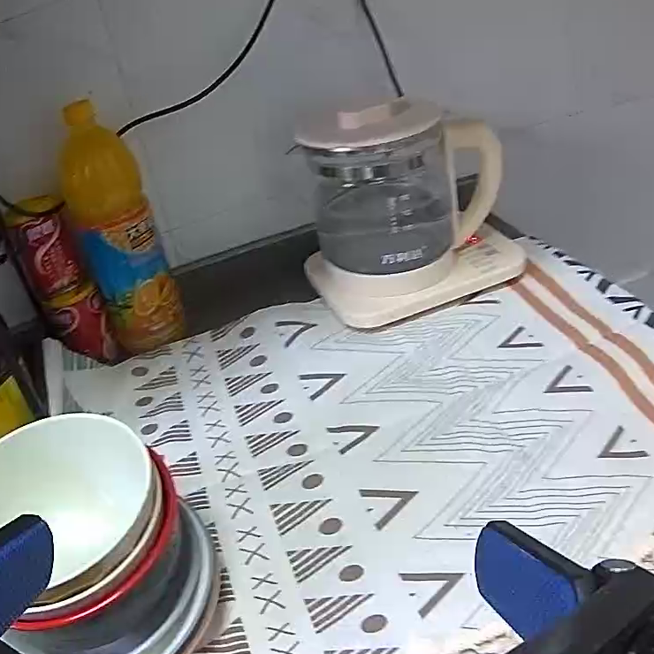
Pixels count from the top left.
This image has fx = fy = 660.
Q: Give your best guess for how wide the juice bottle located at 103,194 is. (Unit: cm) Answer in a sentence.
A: In reality, the juice bottle located at 103,194 is 7.7 centimeters wide.
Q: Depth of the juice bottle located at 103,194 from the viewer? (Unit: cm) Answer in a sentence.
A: The juice bottle located at 103,194 has a depth from the camera of 61.5 centimeters.
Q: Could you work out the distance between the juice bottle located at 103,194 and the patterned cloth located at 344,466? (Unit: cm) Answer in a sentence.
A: The straight-line distance between the juice bottle located at 103,194 and the patterned cloth located at 344,466 is 34.5 centimeters.
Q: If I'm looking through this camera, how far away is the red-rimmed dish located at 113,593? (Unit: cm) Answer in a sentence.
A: In camera coordinates, the red-rimmed dish located at 113,593 has a depth of 35.6 centimeters.
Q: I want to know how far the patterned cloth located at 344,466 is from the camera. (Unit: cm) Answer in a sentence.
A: The camera sees the patterned cloth located at 344,466 at a depth of 52.9 centimeters.
